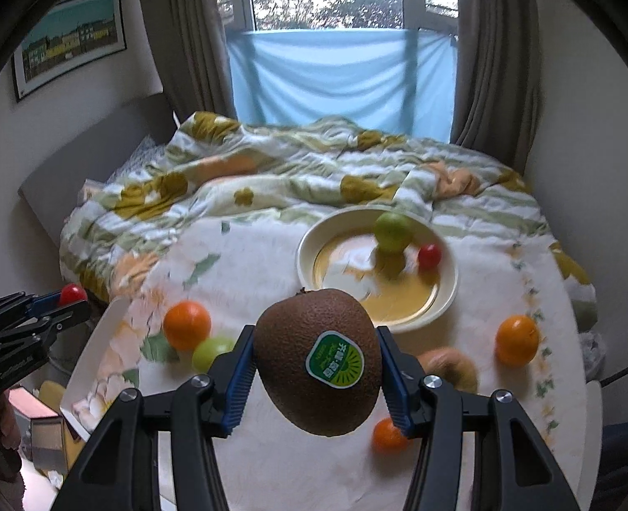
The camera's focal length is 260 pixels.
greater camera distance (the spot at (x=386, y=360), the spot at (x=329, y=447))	the spot at (x=329, y=447)
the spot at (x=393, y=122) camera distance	129.5cm
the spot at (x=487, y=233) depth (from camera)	60.1cm
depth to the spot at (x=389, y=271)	31.3cm
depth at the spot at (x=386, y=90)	117.5cm
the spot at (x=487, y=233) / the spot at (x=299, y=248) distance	59.0cm
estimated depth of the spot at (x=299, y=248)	31.1cm
